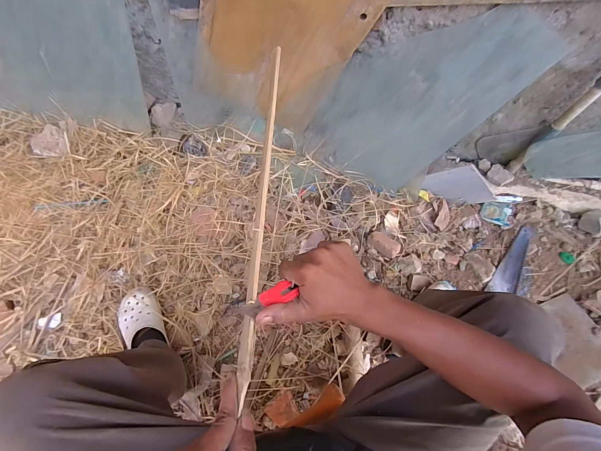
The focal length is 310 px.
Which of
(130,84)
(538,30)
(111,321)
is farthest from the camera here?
(130,84)

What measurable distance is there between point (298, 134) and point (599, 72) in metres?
0.76

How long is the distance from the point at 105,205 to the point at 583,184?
151.6 centimetres

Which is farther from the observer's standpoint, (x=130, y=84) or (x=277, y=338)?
(x=130, y=84)

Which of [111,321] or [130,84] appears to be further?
[130,84]

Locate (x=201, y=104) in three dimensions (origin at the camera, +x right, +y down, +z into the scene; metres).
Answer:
(-0.340, -0.410, 1.047)

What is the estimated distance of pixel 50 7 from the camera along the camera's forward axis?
0.80 m

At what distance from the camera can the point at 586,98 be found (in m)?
0.79

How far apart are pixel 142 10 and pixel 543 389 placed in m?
1.18

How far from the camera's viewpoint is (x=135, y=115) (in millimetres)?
985

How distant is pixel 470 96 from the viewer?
79.3 cm

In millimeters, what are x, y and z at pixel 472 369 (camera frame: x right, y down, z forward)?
(194, 163, 351)

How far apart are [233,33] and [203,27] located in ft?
0.26

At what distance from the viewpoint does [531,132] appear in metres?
0.92

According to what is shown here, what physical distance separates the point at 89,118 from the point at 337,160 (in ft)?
2.71

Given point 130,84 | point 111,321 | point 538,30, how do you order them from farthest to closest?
point 130,84 → point 111,321 → point 538,30

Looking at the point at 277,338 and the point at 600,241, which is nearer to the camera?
the point at 277,338

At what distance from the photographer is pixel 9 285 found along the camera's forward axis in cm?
80.6

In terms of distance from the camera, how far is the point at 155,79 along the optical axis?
1074 mm

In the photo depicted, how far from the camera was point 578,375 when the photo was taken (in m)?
0.89

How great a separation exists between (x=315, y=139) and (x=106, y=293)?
2.568 feet

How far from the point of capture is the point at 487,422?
390mm

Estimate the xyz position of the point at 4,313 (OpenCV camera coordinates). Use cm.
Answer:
(-77.9, 23.3, 78.0)
